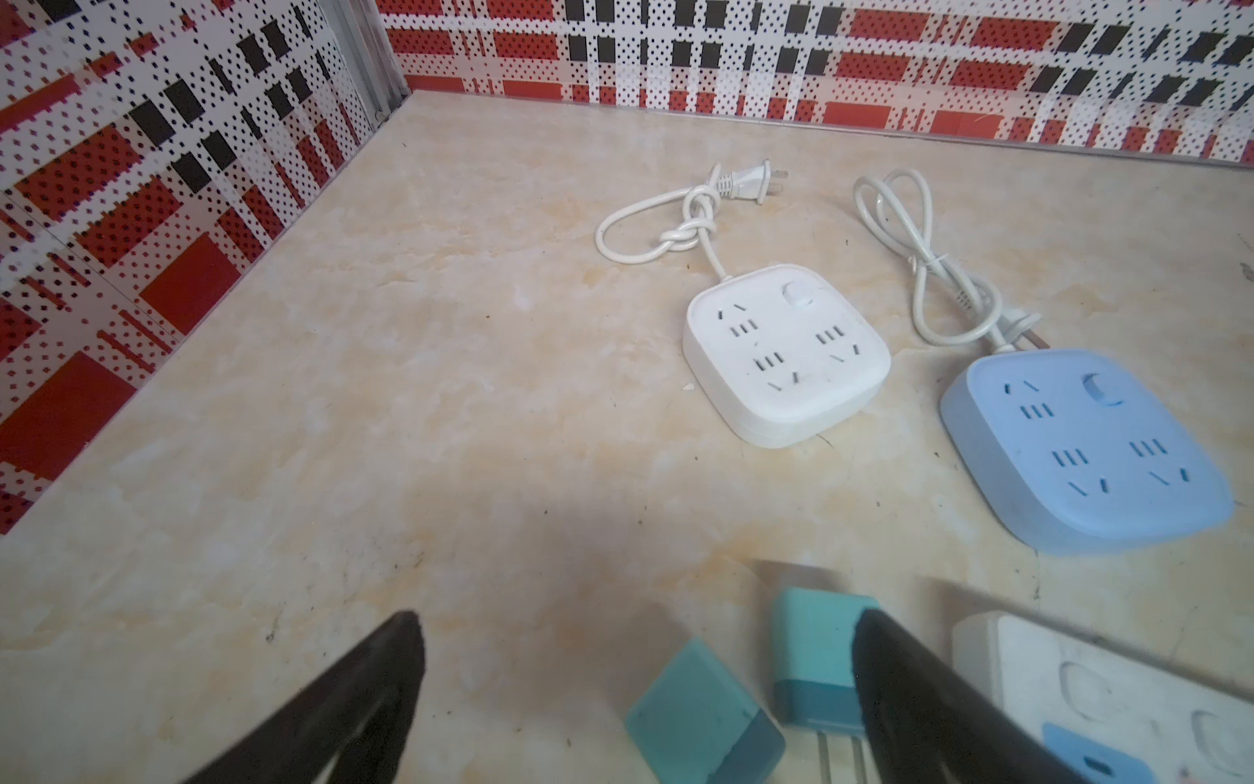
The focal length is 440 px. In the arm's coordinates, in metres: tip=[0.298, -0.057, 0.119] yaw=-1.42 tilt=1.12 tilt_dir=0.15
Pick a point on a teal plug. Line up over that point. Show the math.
Teal plug: at (703, 733)
Spot straight below the gripper: (629, 695)
Offset right in the picture ≈ 0.026 m
Offset up in the picture ≈ -0.013 m
Picture right, in the arm's axes = (cos(yaw), sin(yaw)) = (cos(-1.42), sin(-1.42)) = (0.150, -0.989)
Picture up, in the arm's axes = (-sin(yaw), cos(yaw)) = (0.989, 0.150)
Move = offset right × picture right + offset up × picture up = 0.026 × (0.150, -0.989) + (-0.013) × (0.989, 0.150) = (-0.009, -0.028) m
Goal = tip + move = (0.298, -0.057) + (-0.009, -0.028) = (0.289, -0.085) m
Length of the move = √((-0.009)² + (-0.028)²) = 0.029 m
Lined up before the move (within 0.02 m)? 0.029 ≥ 0.02, so no
